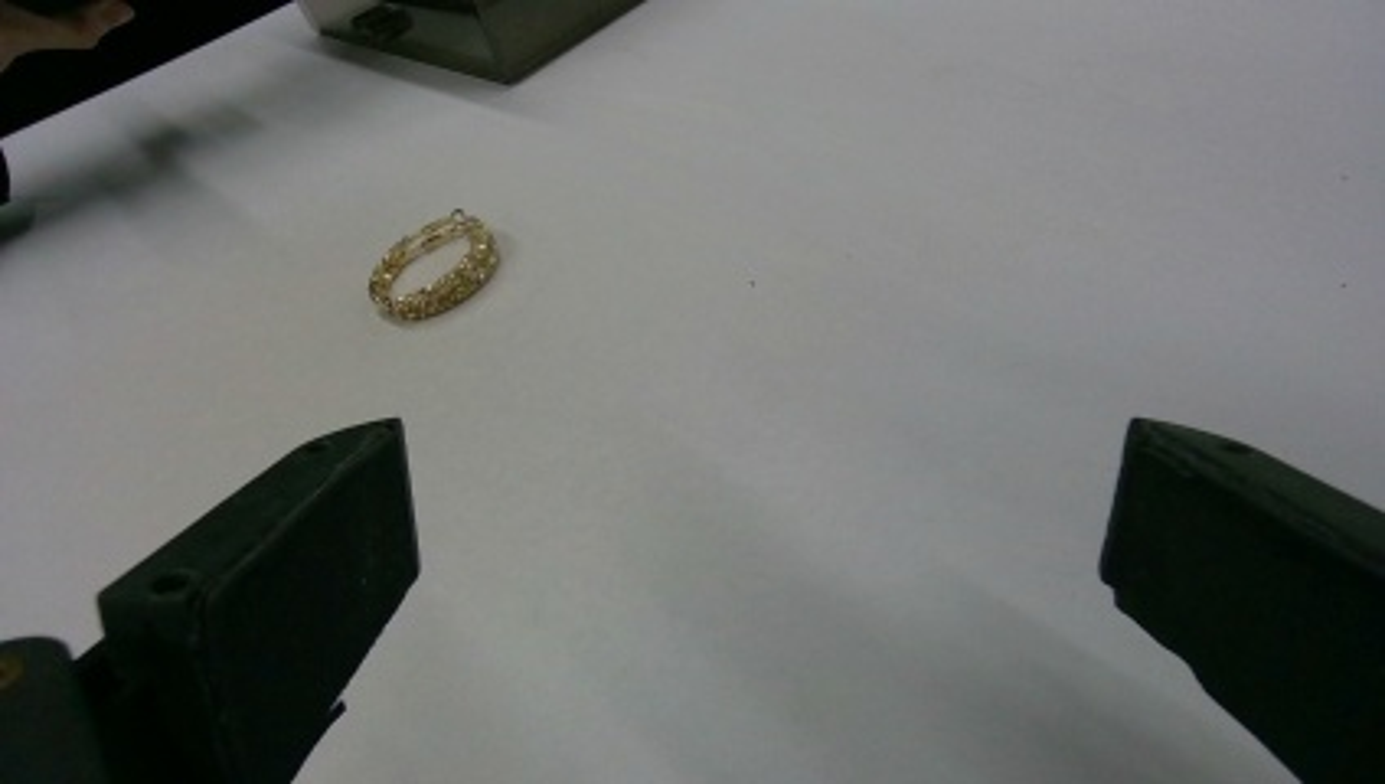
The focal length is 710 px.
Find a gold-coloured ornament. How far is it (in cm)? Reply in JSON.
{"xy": [416, 305], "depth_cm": 22.4}
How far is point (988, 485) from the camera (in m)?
0.141
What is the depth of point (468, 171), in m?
0.285
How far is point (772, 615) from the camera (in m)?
0.133
